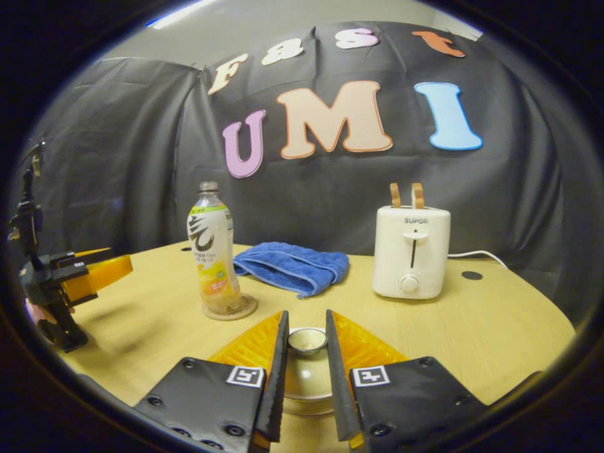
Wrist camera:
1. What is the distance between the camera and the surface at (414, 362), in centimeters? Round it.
Its depth is about 6 cm.
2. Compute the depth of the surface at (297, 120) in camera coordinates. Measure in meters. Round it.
Looks like 0.68 m.
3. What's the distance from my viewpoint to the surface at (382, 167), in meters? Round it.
Roughly 0.60 m from the viewpoint.
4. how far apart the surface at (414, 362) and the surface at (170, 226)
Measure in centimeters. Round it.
Just about 116 cm.
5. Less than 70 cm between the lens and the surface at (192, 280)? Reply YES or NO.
YES.
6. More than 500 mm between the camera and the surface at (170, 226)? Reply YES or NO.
YES.
